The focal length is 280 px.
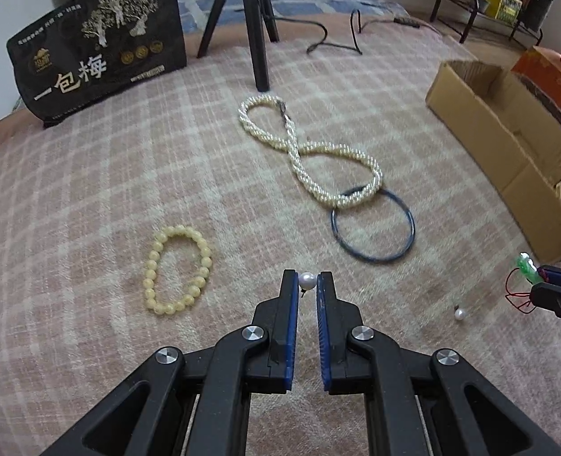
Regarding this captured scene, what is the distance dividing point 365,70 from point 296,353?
0.345 metres

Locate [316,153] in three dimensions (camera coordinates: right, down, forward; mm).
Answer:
(32, -67, 242)

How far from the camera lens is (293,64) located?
12.29 inches

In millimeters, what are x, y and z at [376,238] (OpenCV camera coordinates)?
(73, 9, 202)

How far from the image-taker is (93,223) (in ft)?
0.657

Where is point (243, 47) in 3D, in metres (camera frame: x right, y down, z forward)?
(-0.058, -0.256, 0.333)

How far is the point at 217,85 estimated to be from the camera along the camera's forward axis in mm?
289

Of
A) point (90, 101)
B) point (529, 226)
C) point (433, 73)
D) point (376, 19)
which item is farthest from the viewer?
point (376, 19)

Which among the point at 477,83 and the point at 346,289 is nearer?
the point at 346,289

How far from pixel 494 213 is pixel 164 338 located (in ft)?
1.010

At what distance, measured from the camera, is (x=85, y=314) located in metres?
0.165

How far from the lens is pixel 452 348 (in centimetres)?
16.3

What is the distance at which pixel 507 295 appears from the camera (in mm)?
177

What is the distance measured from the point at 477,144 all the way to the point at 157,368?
1.055ft

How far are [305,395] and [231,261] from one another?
0.344 feet

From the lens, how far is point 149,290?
0.178 metres

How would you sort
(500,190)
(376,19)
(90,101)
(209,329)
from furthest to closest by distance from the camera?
(376,19)
(90,101)
(500,190)
(209,329)

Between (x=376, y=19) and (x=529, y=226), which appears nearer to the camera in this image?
(x=529, y=226)

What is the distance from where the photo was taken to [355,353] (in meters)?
0.079

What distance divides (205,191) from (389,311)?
0.167m

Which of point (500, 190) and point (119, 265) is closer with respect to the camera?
point (119, 265)

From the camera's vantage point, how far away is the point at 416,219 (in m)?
0.211

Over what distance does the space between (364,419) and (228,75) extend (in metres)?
0.369
